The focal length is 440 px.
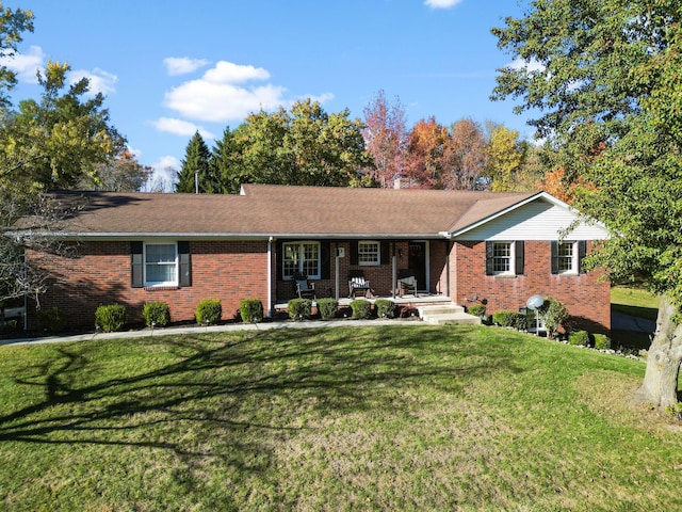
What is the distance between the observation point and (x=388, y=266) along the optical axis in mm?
17000

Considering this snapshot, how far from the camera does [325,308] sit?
13820mm

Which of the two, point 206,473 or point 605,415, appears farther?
point 605,415

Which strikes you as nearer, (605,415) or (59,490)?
(59,490)

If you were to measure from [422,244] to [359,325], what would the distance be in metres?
6.10

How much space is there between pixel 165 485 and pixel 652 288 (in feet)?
27.3

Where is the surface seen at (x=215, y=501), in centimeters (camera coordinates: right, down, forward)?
(-152, 298, 531)

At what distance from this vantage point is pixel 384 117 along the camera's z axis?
36781 mm

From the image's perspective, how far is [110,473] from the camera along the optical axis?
5848mm

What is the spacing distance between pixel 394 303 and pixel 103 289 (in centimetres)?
911

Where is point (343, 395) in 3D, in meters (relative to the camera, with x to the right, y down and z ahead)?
(0.05, 2.59, 8.16)

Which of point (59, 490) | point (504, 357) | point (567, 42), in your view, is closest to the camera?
point (59, 490)

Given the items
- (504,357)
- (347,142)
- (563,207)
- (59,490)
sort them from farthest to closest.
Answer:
1. (347,142)
2. (563,207)
3. (504,357)
4. (59,490)

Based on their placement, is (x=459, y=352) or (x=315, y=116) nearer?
(x=459, y=352)

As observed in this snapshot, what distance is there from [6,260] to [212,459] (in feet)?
27.7

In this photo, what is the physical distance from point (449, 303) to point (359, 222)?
174 inches

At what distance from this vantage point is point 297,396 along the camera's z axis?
806 centimetres

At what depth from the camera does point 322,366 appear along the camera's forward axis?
9422 millimetres

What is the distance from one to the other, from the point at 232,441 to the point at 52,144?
55.0ft

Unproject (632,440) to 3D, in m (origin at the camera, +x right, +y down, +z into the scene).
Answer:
(4.59, 2.90, 6.91)

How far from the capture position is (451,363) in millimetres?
9906

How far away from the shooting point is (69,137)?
59.7 feet

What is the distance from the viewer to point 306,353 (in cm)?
1016
